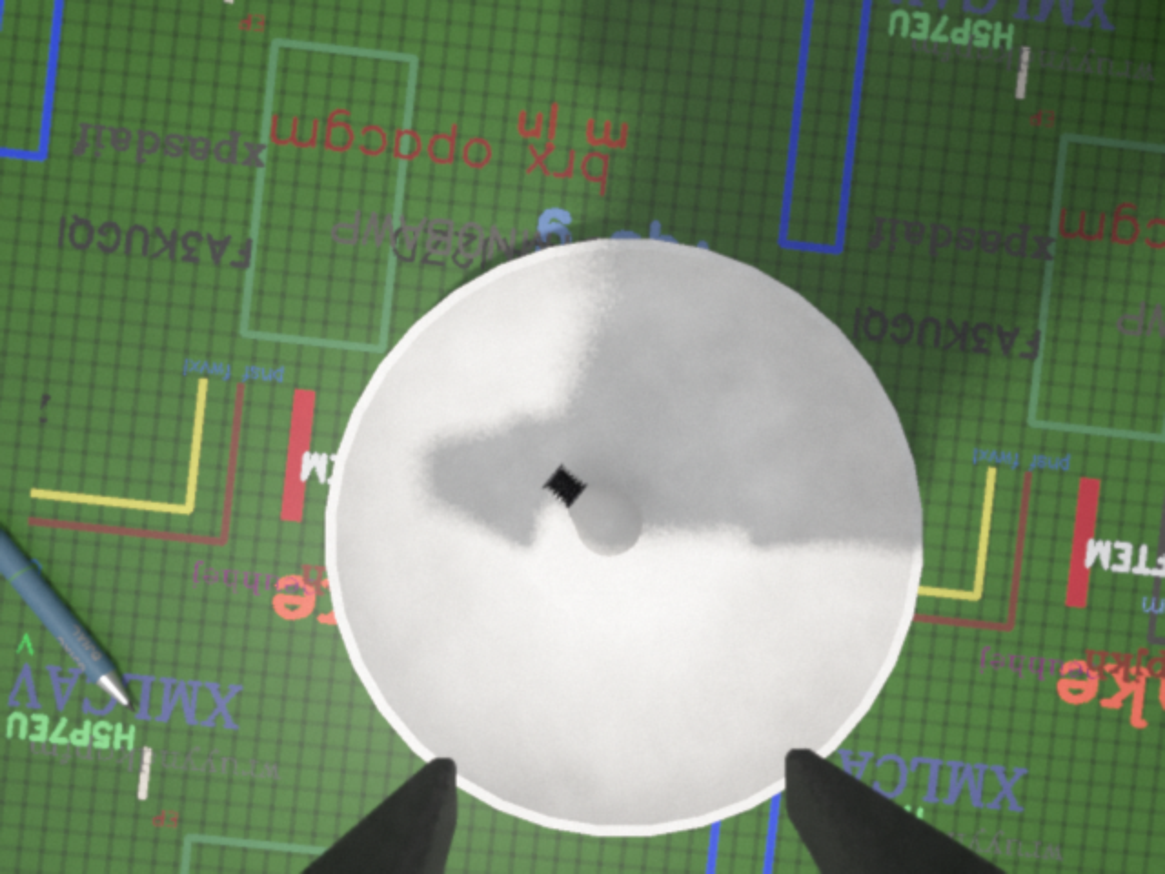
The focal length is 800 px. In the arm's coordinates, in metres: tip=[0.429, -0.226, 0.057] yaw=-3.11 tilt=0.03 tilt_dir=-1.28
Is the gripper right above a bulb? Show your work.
Bulb: pixel (597, 514)
Spot straight below the gripper: (596, 613)
Offset right in the image ~ 0.000 m
Offset up in the image ~ 0.040 m
Image right, in the arm's axes = (cos(yaw), sin(yaw)) = (cos(-3.11), sin(-3.11)) = (-1.000, -0.032)
Image up, in the arm's axes = (-sin(yaw), cos(yaw)) = (0.032, -1.000)
Move = offset right * image right + offset up * image up = 0.000 * (-1.000, -0.032) + 0.040 * (0.032, -1.000) = (0.001, -0.040) m
Goal = tip + move = (0.429, -0.226) + (0.001, -0.040) = (0.430, -0.266) m
Length of the move = sqrt(0.001**2 + (-0.040)**2) = 0.040 m
Lined up (within 0.02 m)? 0.040 >= 0.02, so no
